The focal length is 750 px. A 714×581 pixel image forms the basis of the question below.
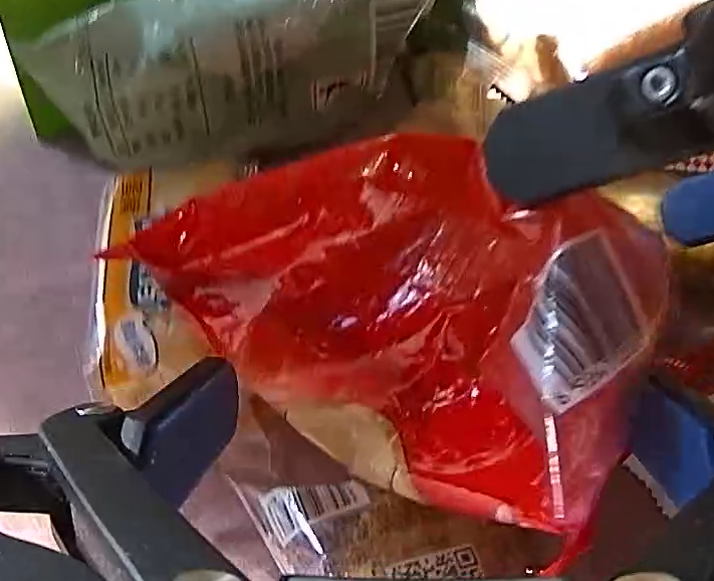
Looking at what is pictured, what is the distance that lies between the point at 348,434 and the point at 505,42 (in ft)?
0.493

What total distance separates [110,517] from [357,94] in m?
0.178

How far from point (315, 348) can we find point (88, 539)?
0.071 m

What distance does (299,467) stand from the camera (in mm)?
172

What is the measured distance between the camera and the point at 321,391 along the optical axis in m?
0.141

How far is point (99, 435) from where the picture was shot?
96 millimetres

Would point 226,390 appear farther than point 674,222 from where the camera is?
No

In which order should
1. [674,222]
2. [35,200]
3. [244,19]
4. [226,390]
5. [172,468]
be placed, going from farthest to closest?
[35,200] > [244,19] > [674,222] > [226,390] > [172,468]

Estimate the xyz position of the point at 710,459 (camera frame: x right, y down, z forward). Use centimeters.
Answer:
(5.0, 2.6, 9.8)

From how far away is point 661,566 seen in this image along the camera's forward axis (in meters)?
0.065

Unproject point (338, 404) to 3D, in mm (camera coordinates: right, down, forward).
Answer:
(-4, 21, 140)

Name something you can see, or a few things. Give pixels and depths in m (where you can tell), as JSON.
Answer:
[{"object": "empty green box", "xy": [43, 6], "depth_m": 0.233}, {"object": "crinkly red snack bag", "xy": [415, 298]}]

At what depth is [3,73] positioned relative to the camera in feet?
1.006

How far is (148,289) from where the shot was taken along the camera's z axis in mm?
186

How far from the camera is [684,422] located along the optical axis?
10.7 cm

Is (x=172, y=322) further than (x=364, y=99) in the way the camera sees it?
No

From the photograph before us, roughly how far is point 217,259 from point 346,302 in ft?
0.090

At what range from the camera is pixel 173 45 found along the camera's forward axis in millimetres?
201
